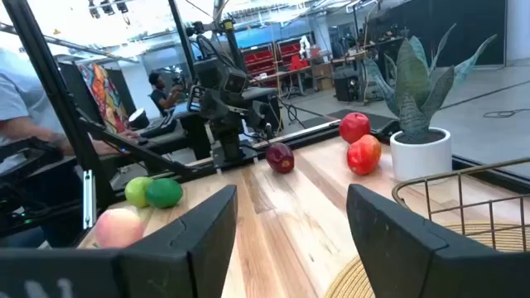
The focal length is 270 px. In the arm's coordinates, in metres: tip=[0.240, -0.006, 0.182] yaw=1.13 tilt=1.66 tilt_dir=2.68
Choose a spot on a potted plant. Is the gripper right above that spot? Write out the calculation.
Potted plant: at (420, 144)
Where the gripper would land: below the picture
Error right in the picture ≈ 0.210 m
Error up in the picture ≈ 0.323 m
Picture right, in the arm's axes = (cos(yaw), sin(yaw)) = (cos(1.13), sin(1.13)) = (0.427, 0.904)
Picture up, in the arm's axes = (-sin(yaw), cos(yaw)) = (-0.904, 0.427)
Move = error right · picture right + error up · picture up = 0.210 · (0.427, 0.904) + 0.323 · (-0.904, 0.427) = (-0.202, 0.328) m
New position = tip + move = (0.240, -0.006) + (-0.202, 0.328) = (0.038, 0.322) m
Distance to move = √((-0.202)² + 0.328²) = 0.385 m
Lined up (within 0.02 m)? 0.385 ≥ 0.02, so no
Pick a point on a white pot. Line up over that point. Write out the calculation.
White pot: at (422, 160)
Where the gripper would land: below the picture
Error right in the picture ≈ 0.210 m
Error up in the picture ≈ 0.321 m
Picture right, in the arm's axes = (cos(yaw), sin(yaw)) = (cos(1.13), sin(1.13)) = (0.427, 0.904)
Picture up, in the arm's axes = (-sin(yaw), cos(yaw)) = (-0.904, 0.427)
Move = error right · picture right + error up · picture up = 0.210 · (0.427, 0.904) + 0.321 · (-0.904, 0.427) = (-0.201, 0.327) m
New position = tip + move = (0.240, -0.006) + (-0.201, 0.327) = (0.039, 0.321) m
Distance to move = √((-0.201)² + 0.327²) = 0.384 m
Lined up to begin with (within 0.02 m)? 0.384 ≥ 0.02, so no
